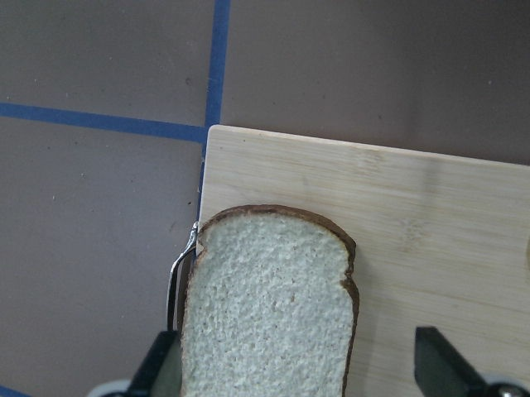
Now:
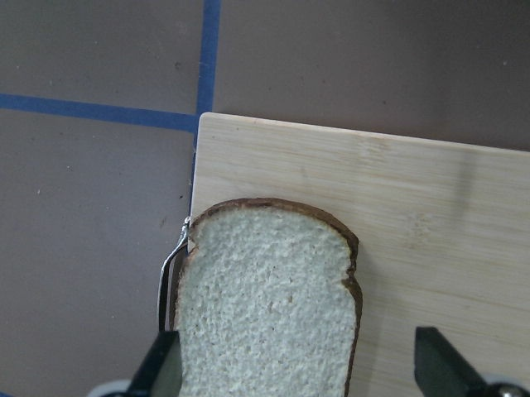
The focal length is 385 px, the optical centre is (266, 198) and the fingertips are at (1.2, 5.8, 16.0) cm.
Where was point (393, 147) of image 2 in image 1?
[388, 158]
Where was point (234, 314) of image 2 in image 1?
[240, 313]
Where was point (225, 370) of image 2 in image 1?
[231, 365]
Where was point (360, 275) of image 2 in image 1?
[357, 276]
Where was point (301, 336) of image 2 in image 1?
[302, 333]
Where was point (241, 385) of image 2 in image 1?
[246, 379]
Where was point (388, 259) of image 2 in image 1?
[383, 261]
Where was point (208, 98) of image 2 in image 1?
[216, 111]
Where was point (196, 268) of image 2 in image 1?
[204, 270]
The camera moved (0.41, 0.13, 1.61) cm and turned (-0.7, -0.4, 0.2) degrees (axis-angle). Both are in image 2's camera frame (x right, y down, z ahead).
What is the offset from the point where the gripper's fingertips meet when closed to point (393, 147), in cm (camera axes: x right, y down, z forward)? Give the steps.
In image 1: (388, 158)
Lens distortion: small
With the camera's turn undone = (388, 158) rotated by (0.7, 0.4, -0.2) degrees = (391, 153)
Shift in y = 153 - 147 = 6 px, too small to triangulate
Depth ≈ 18.9 cm
Right of the camera = (x - centre x) × depth / focal length = (393 - 266) × 18.9 / 385 = 6.2 cm
Down from the camera = (y - centre y) × depth / focal length = (147 - 198) × 18.9 / 385 = -2.5 cm
Offset = (right, down, depth) - fingertips = (6.2, -2.5, 18.9) - (1.2, 5.8, 16.0) = (5.0, -8.3, 2.9) cm
Is that point where the fingertips would close? no
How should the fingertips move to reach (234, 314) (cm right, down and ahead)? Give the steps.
In image 1: (240, 313)
Lens distortion: small
With the camera's turn undone = (240, 313) rotated by (0.7, 0.4, -0.2) degrees = (243, 308)
Shift in x = 243 - 234 = 9 px, too small to triangulate
Depth ≈ 21.3 cm
Right of the camera = (x - centre x) × depth / focal length = (234 - 266) × 21.3 / 385 = -1.8 cm
Down from the camera = (y - centre y) × depth / focal length = (314 - 198) × 21.3 / 385 = 6.4 cm
Offset = (right, down, depth) - fingertips = (-1.8, 6.4, 21.3) - (1.2, 5.8, 16.0) = (-3.0, 0.6, 5.3) cm
Is that point where the fingertips would close? no
